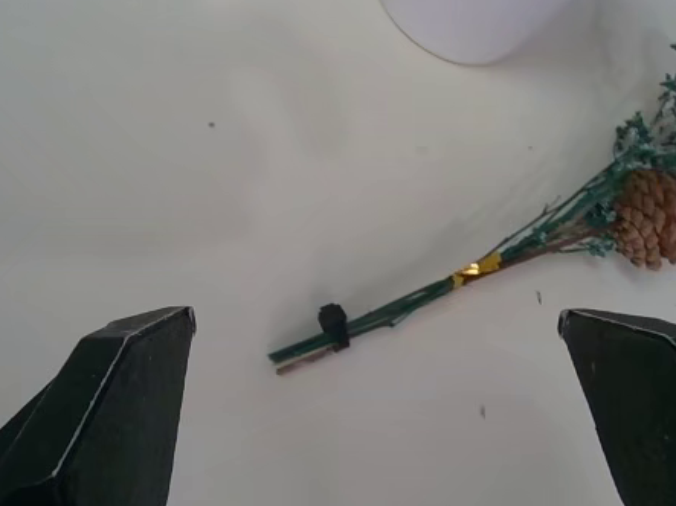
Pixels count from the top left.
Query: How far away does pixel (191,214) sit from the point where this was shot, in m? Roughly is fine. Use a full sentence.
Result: The z-distance from the camera to pixel (191,214) is 0.21 metres.
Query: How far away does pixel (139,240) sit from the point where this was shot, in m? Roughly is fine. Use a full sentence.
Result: The z-distance from the camera to pixel (139,240) is 0.20 metres.
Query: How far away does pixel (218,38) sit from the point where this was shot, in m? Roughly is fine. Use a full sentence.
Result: The z-distance from the camera to pixel (218,38) is 0.23 metres.
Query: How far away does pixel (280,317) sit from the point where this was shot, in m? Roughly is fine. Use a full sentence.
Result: The z-distance from the camera to pixel (280,317) is 0.21 metres.
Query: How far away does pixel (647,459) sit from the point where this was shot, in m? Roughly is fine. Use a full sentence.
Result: The z-distance from the camera to pixel (647,459) is 0.08 metres.
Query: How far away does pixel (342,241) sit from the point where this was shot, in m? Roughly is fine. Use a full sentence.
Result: The z-distance from the camera to pixel (342,241) is 0.23 metres.
